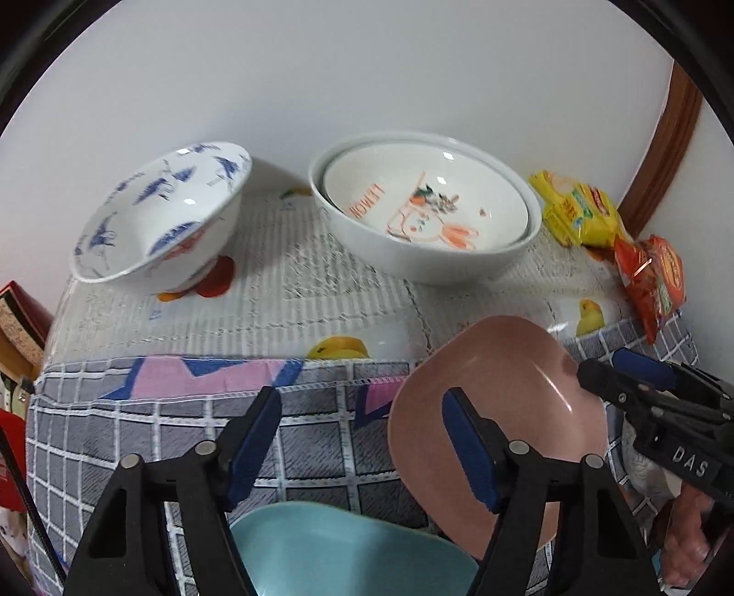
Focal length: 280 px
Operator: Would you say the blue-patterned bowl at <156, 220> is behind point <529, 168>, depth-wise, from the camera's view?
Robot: no
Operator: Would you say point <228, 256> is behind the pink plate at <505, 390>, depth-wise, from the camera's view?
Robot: yes
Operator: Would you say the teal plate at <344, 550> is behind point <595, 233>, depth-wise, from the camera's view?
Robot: no
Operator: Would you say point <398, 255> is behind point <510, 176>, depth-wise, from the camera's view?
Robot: no
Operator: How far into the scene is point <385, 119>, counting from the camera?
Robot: 0.250 m
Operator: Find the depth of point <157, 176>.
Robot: 0.212 m
